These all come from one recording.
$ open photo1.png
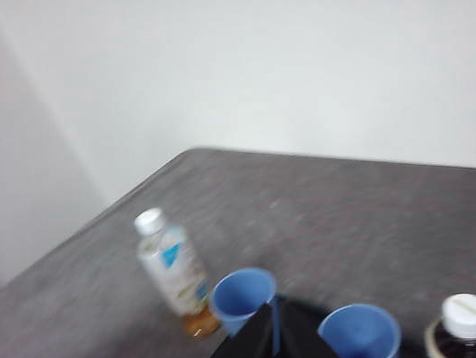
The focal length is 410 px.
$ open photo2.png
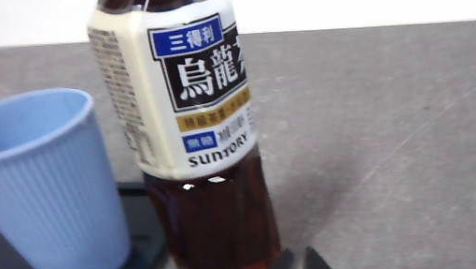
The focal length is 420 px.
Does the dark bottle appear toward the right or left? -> Left
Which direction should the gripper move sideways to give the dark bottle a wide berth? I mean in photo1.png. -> Left
